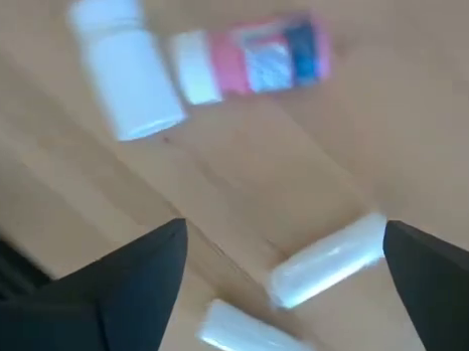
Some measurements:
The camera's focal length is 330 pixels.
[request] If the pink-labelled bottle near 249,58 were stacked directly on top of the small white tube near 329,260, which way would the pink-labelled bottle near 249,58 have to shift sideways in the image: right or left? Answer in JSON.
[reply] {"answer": "right"}
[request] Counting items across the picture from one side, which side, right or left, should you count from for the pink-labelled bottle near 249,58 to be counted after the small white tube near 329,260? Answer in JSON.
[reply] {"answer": "right"}
